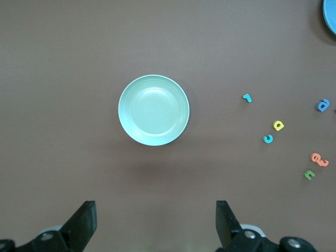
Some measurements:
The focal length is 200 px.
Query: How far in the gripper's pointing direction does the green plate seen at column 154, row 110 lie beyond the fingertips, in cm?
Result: 42.8 cm
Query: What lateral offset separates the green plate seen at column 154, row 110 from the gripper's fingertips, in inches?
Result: Left by 1.4 in
